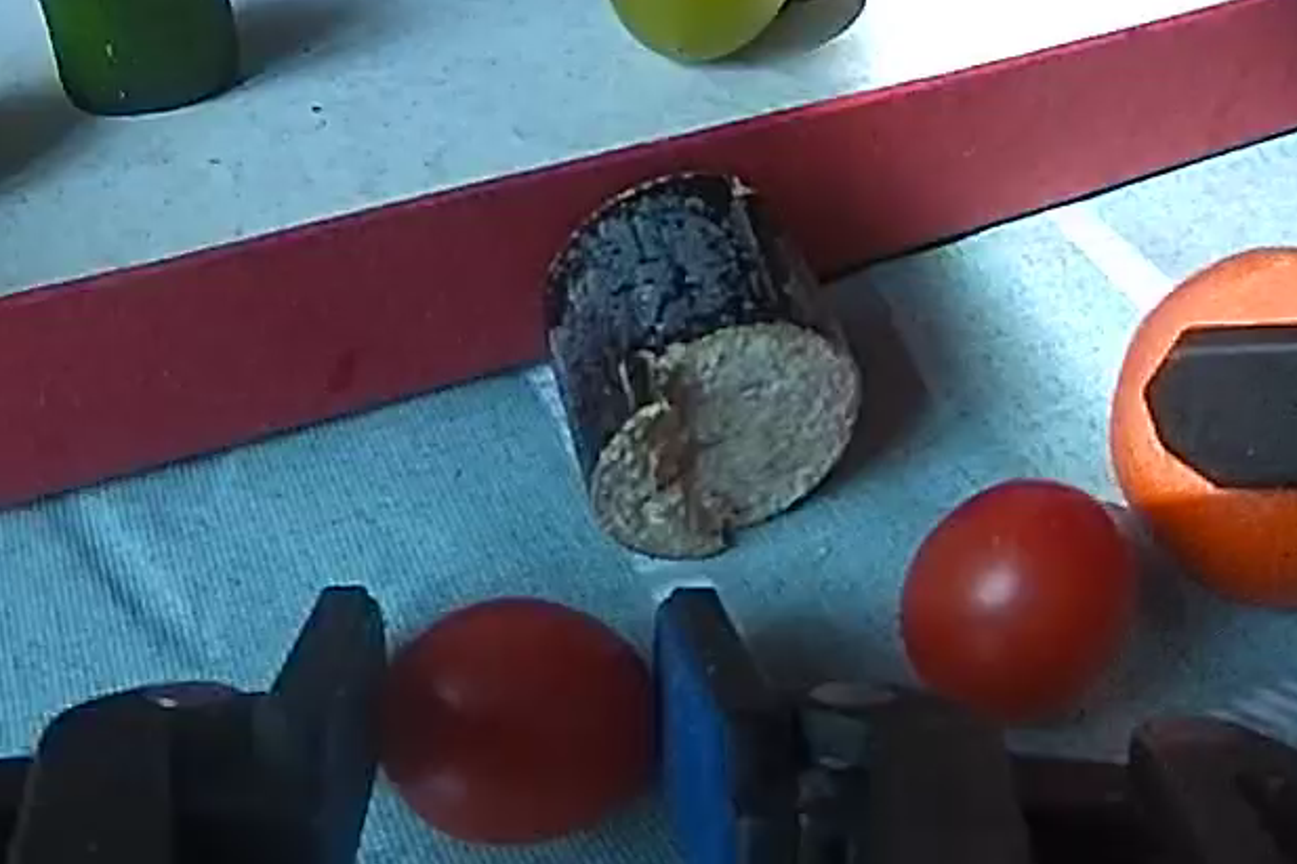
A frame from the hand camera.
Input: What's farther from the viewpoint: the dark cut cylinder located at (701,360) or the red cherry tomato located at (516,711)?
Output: The dark cut cylinder lies farther out.
